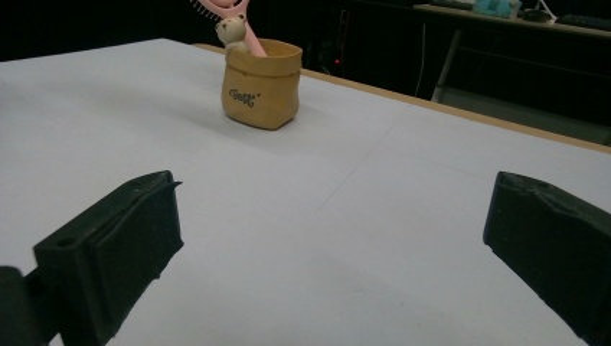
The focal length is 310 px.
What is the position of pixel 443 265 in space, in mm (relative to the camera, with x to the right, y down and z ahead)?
(87, 58, 195)

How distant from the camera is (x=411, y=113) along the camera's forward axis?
41.1 centimetres

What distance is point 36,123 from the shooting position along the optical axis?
301 mm

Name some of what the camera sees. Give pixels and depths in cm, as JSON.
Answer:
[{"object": "small tan pouch-shaped holder", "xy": [261, 85], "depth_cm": 30.4}]

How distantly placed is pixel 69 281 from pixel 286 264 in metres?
0.142

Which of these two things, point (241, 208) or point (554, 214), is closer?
point (554, 214)

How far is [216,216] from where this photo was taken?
8.47 inches

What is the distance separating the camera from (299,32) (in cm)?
172.3

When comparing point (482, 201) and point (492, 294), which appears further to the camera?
point (482, 201)

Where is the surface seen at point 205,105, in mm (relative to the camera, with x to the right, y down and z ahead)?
(-118, -80, 373)

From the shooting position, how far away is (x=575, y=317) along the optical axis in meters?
0.064

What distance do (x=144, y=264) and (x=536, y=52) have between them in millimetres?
1705

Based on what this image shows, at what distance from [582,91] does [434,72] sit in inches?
23.38

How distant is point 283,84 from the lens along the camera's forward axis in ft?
1.019

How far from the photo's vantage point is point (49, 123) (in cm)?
30.3

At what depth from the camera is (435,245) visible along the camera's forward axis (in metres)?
0.210

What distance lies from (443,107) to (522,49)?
121.2cm

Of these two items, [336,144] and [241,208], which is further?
[336,144]
